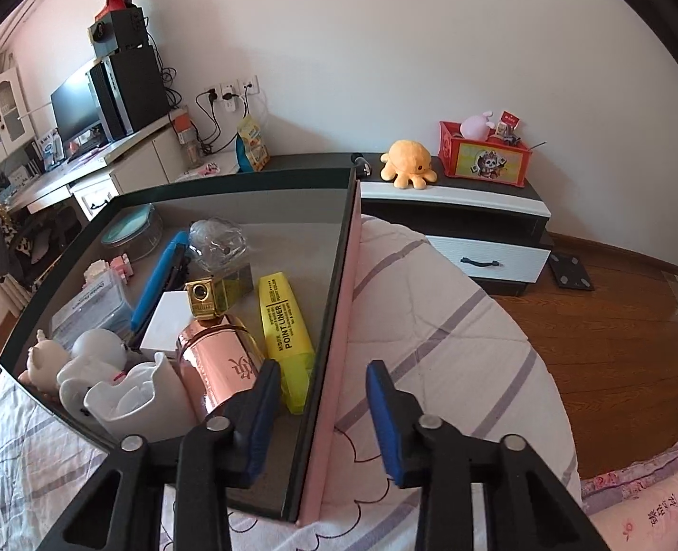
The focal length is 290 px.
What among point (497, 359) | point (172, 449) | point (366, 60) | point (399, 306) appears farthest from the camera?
point (366, 60)

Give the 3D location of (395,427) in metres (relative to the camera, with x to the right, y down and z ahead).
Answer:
(0.016, 0.043, 0.074)

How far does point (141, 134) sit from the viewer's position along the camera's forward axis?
2.756 feet

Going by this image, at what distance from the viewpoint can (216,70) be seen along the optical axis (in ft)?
3.10

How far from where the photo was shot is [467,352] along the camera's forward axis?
0.542 ft

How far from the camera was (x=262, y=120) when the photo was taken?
111.6cm

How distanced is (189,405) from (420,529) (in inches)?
4.78

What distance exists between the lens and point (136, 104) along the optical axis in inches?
31.33

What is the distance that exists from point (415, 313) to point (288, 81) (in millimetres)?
1166

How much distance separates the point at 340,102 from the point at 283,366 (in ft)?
3.81

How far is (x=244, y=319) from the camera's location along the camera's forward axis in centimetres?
19.4

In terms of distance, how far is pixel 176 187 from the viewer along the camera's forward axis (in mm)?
254

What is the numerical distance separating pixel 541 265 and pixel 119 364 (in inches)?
49.52

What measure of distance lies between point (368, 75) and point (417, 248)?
1037 millimetres

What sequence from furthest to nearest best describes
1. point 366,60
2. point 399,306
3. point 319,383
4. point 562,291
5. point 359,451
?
point 562,291 > point 366,60 > point 399,306 > point 359,451 > point 319,383

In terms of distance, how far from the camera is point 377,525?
0.332ft

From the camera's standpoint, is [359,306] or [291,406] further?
[359,306]

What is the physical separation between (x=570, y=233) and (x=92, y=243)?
6.115 ft

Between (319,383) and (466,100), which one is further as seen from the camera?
(466,100)

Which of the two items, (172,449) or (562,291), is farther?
(562,291)

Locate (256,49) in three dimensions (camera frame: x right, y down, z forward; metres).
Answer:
(-0.310, -0.921, 0.883)

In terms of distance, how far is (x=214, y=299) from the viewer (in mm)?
139

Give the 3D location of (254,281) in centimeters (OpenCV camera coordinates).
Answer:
(-6.5, 0.5, 22.0)
